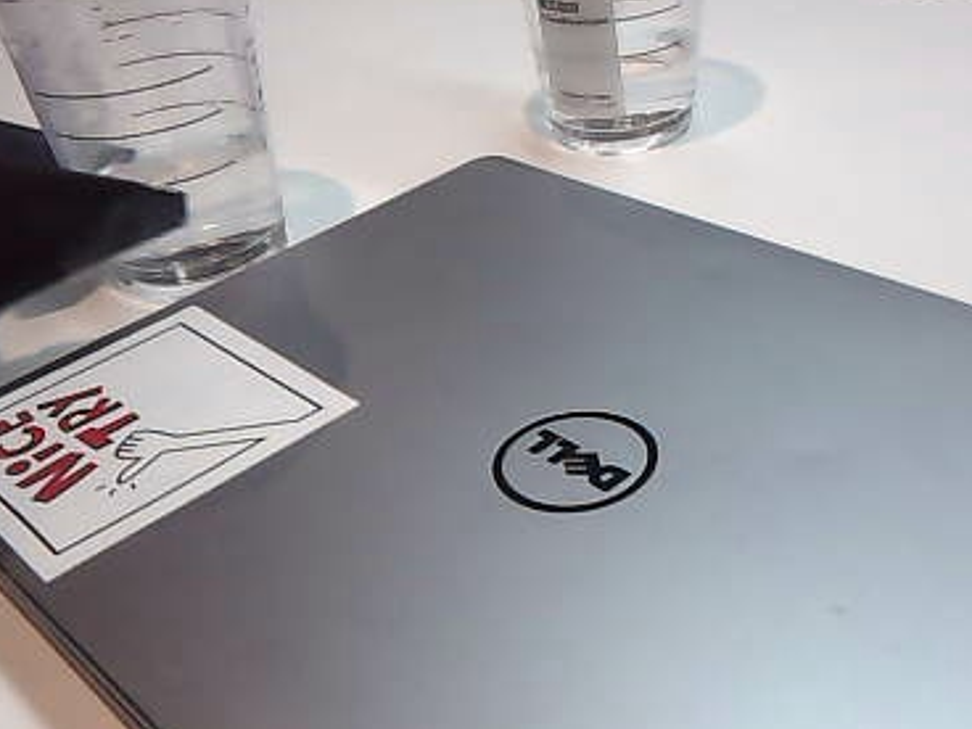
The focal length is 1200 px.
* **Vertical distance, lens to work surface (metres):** 0.200
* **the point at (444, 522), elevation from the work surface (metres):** 0.023
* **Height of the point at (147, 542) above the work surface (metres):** 0.021
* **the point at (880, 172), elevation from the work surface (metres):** 0.000
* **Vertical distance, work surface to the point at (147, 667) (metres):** 0.021
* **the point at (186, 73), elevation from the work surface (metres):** 0.077
